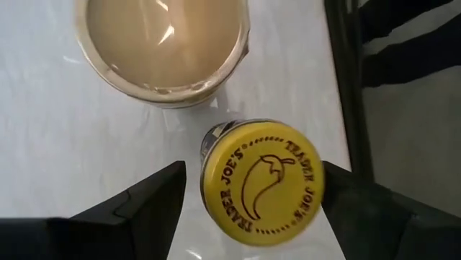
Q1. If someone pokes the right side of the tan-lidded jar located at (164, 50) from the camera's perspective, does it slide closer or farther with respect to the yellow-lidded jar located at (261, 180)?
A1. farther

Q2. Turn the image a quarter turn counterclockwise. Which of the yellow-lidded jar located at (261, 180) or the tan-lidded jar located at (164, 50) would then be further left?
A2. the tan-lidded jar

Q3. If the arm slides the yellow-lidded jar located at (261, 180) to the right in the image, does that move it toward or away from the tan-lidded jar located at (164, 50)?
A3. away from

